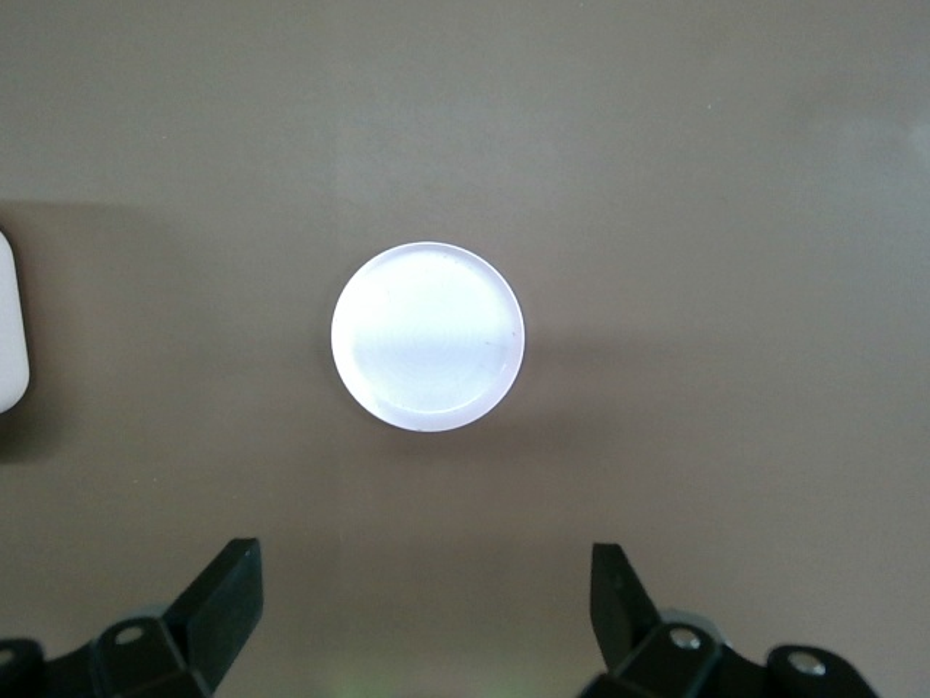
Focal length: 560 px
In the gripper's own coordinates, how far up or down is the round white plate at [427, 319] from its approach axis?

1.8 in up.

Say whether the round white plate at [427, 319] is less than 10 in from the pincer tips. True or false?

False.

